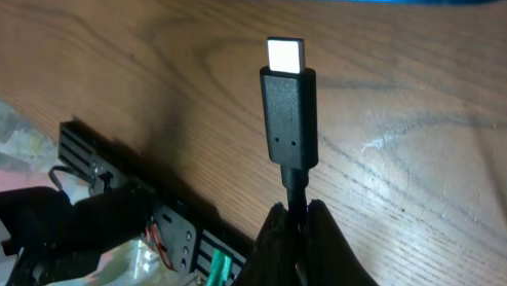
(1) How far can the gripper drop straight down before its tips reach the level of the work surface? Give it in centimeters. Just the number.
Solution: 18.1
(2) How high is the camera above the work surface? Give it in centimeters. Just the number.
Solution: 25.7
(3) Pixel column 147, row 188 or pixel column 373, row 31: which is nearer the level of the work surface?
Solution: pixel column 373, row 31
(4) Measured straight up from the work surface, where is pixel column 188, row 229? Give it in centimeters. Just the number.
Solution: 3.3
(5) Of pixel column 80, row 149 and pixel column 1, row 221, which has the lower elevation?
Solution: pixel column 80, row 149
